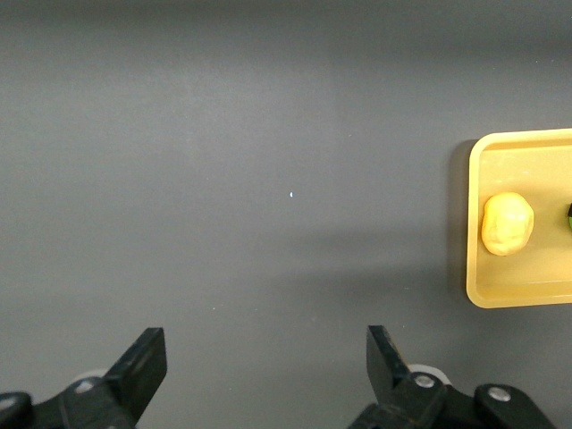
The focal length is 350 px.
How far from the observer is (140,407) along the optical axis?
0.127 metres

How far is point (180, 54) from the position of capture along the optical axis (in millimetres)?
491

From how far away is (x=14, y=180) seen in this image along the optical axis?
1.685ft

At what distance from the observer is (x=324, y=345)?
56.1cm

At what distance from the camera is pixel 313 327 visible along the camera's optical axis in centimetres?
55.6

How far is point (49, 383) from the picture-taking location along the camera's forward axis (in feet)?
1.852

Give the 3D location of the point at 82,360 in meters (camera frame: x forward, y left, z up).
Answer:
(0.559, 0.336, -0.232)

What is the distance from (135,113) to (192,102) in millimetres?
85

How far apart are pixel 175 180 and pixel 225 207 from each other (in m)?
0.085

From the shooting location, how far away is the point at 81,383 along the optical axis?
10.5 centimetres

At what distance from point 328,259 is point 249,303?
0.142m

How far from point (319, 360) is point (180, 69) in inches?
19.54

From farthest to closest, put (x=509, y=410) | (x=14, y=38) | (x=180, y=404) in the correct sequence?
(x=180, y=404)
(x=14, y=38)
(x=509, y=410)

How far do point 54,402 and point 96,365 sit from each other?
55.0 cm

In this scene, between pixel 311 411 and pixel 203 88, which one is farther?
pixel 311 411

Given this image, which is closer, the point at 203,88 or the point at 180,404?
the point at 203,88

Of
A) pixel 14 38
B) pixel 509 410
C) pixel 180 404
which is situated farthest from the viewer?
pixel 180 404

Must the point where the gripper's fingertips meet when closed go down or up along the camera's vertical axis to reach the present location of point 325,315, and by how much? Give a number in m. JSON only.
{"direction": "down", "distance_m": 0.092}

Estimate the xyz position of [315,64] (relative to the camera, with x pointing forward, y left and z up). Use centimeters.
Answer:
(49.5, -3.8, 22.1)

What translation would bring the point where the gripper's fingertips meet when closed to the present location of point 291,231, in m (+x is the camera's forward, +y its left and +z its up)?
(0.368, -0.015, 0.041)

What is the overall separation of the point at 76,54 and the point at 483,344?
0.768 m

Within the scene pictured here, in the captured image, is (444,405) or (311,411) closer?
(444,405)

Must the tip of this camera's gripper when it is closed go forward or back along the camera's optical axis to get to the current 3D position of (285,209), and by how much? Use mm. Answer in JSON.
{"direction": "forward", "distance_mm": 362}

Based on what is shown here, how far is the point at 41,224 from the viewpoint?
1.721 feet

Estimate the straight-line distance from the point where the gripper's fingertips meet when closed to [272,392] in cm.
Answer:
46.8

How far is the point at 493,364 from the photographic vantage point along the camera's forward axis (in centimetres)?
57.0

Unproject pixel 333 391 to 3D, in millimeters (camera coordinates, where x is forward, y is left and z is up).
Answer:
(574, -75, -289)
